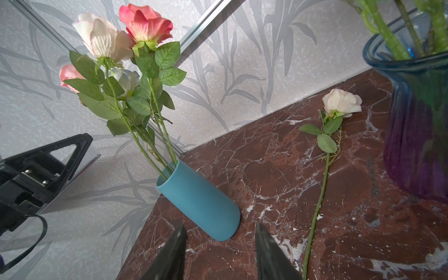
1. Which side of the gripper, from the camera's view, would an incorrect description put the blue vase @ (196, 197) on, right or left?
right
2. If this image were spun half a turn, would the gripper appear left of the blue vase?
yes
